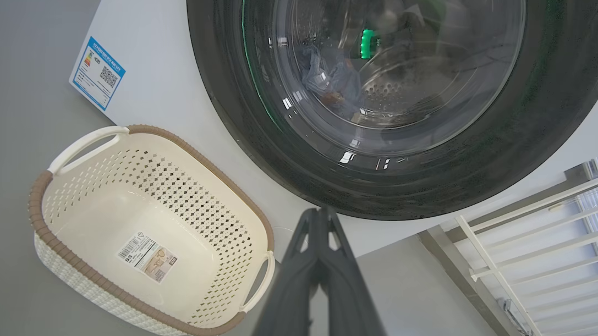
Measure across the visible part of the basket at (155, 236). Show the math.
Actual size ≈ 29.0 cm
Edges: (58, 157), (247, 312)
Apparent size = √((247 − 58)² + (312 − 157)²) = 244 px
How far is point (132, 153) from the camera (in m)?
0.401
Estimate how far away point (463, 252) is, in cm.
161.7
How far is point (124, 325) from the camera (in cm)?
35.4
